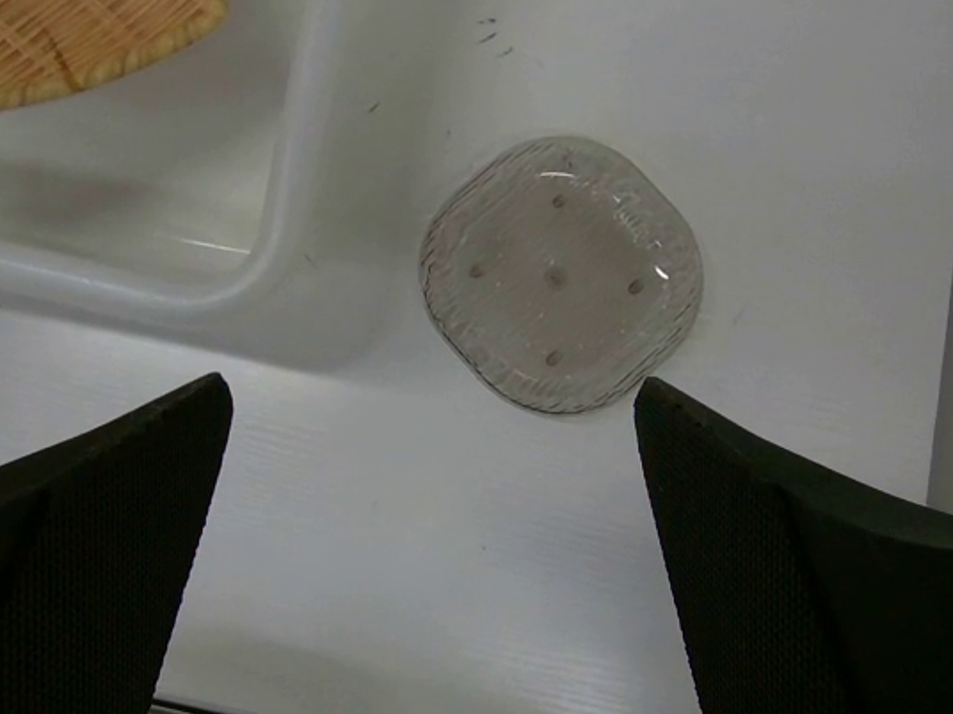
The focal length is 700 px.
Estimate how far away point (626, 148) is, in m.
0.41
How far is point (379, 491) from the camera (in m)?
0.38
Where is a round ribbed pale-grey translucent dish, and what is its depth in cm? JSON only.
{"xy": [562, 269], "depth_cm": 39.7}
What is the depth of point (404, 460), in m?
0.38
